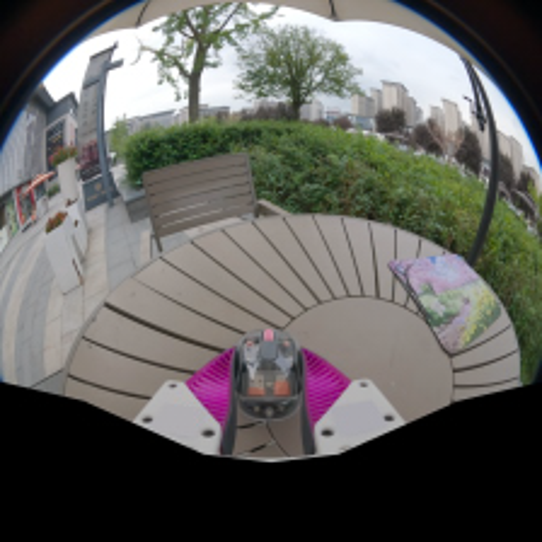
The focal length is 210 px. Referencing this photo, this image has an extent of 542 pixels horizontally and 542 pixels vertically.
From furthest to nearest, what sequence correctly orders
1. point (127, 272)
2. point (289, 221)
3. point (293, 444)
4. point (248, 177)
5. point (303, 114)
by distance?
point (303, 114), point (127, 272), point (248, 177), point (289, 221), point (293, 444)

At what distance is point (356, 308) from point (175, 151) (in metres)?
3.333

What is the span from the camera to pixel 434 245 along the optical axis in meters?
0.421

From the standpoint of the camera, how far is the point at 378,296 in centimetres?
29.5

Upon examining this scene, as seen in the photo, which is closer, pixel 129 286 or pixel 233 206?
pixel 129 286

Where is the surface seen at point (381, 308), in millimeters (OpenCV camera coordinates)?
(159, 55, 274)

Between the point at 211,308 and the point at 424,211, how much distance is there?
1.599 meters

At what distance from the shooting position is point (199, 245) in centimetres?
40.9

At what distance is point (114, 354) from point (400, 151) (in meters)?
3.244

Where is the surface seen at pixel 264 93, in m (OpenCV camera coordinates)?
(-0.182, -5.011, 4.381)

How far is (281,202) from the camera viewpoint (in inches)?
91.03

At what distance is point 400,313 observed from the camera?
0.263 meters

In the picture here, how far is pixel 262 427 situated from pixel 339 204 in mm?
1911

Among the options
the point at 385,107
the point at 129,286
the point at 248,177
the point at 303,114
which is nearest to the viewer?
the point at 129,286

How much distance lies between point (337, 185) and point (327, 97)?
5.067 metres

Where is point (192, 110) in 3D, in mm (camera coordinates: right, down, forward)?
(-1748, -3544, 3402)

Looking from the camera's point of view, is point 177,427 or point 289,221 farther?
point 289,221

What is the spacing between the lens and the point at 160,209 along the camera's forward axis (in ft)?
2.562

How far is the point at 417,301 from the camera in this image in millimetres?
275

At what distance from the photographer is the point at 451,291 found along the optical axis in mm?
284

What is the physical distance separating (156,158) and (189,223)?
2.544 meters

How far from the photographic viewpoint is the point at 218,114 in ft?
13.946

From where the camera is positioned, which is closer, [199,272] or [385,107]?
[199,272]
